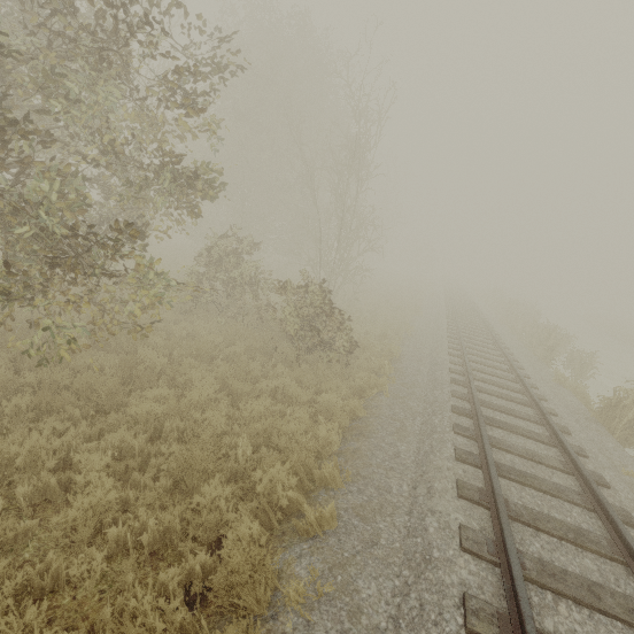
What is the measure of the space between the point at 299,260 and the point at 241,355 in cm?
1794

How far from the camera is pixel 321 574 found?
3802 mm

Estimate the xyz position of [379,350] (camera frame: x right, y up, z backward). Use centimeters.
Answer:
(204, -110, -1230)

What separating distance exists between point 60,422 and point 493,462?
21.5ft

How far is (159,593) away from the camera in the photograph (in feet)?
12.3

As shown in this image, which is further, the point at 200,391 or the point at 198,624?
the point at 200,391

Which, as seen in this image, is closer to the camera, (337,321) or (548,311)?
(337,321)

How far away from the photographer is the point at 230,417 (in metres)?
6.92

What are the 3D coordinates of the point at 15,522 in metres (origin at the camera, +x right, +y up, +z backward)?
(-3.08, -2.09, -3.70)

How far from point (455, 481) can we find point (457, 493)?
1.12 ft

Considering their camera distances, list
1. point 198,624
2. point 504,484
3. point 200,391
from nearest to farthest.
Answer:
point 198,624, point 504,484, point 200,391

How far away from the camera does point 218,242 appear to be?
11.8 metres

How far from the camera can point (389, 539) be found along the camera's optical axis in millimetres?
4444

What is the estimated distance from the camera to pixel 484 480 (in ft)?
19.1

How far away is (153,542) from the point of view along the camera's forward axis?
414 centimetres

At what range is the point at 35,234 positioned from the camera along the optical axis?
20.7 feet

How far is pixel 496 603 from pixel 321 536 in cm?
181

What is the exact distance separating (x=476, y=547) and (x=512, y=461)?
2.76 metres

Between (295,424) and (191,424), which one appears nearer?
(191,424)

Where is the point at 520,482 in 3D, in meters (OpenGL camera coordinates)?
(3.14, -2.56, -5.95)

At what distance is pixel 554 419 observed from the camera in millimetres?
9037

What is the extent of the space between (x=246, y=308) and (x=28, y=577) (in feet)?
35.3

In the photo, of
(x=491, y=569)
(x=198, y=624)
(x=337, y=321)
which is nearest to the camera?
(x=198, y=624)
